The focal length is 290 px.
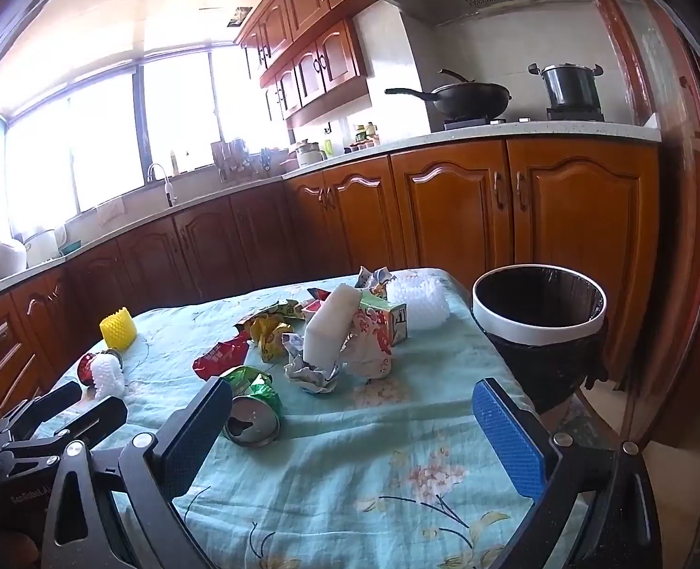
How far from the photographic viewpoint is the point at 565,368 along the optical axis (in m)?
0.255

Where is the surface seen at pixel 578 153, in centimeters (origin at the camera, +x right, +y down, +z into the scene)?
(57.1, -33.7, 49.0)

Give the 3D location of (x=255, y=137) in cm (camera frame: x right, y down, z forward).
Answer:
(-75.7, -119.0, 201.4)

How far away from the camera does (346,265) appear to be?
4.881 feet

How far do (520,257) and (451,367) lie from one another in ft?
2.127

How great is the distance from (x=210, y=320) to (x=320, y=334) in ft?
1.265

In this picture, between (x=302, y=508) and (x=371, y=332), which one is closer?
(x=302, y=508)

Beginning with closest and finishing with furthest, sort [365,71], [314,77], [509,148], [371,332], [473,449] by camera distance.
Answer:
[473,449], [371,332], [509,148], [365,71], [314,77]

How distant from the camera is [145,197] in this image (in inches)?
60.93

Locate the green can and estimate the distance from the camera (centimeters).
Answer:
(251, 404), 22.1 centimeters

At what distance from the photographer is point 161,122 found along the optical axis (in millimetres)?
1581

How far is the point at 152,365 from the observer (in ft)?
1.294

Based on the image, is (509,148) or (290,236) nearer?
(509,148)

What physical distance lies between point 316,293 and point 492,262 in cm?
66.2

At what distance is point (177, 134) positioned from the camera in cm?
168.5

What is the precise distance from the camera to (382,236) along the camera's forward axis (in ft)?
3.931

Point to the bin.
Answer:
(538, 311)

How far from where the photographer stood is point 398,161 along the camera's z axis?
973mm

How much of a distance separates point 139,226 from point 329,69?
1391mm
